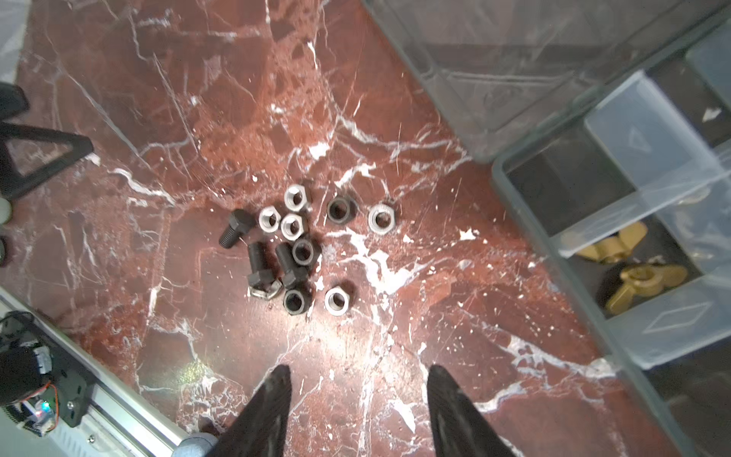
end effector tip to the small shiny silver nut located at <336, 297> distance: 0.156m.
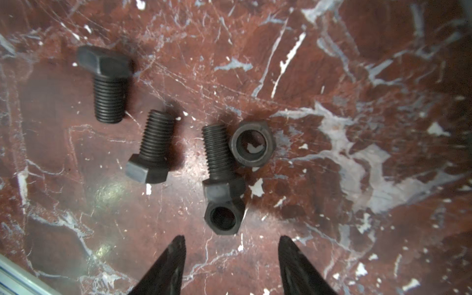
end effector tip to the dark hex nut located at <223, 214> distance: 0.021m.
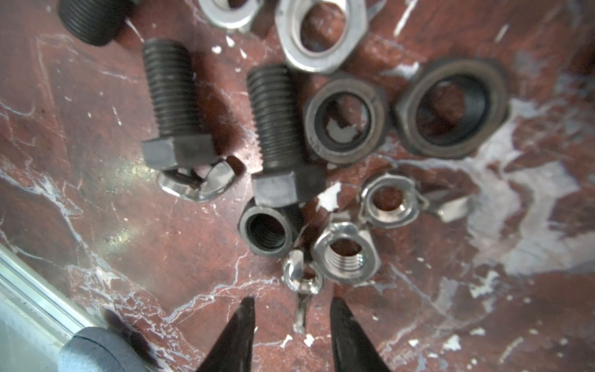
end effector tip to the dark nut located at <269, 228> distance: 0.036m.
